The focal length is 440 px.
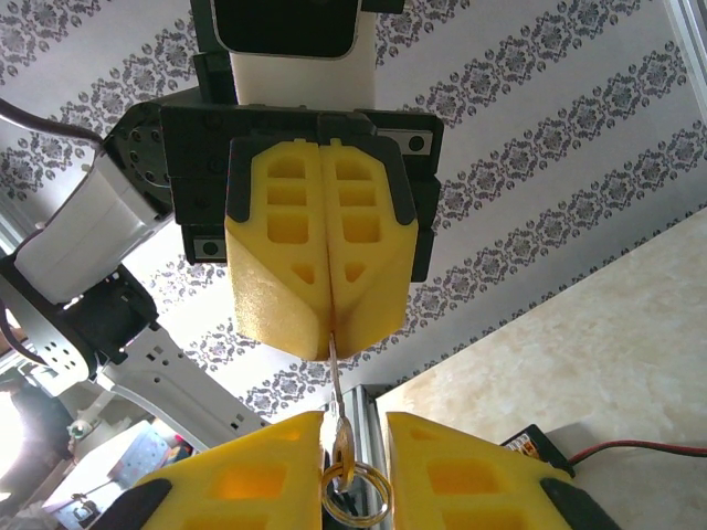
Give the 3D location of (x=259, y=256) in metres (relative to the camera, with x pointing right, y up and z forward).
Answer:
(-0.022, 0.003, 0.102)

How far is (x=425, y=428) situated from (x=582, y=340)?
1.866 ft

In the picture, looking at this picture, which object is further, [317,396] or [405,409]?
[317,396]

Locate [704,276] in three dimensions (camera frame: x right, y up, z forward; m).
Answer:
(0.442, -0.009, 0.542)

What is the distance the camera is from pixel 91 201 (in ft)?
0.957

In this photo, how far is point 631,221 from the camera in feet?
2.390

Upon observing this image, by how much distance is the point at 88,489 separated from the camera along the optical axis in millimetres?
690

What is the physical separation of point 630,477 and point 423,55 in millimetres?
581

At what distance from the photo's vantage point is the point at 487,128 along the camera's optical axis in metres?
0.673

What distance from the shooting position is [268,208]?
0.112 metres

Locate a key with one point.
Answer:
(345, 444)

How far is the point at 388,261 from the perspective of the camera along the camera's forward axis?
10.6cm

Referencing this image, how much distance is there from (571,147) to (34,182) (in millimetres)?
846

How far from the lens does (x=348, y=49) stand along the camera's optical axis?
140 millimetres

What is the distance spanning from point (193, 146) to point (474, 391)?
0.554m

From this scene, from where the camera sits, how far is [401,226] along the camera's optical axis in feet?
0.375

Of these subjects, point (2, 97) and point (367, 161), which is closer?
point (367, 161)

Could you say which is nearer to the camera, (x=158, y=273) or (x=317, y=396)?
(x=158, y=273)
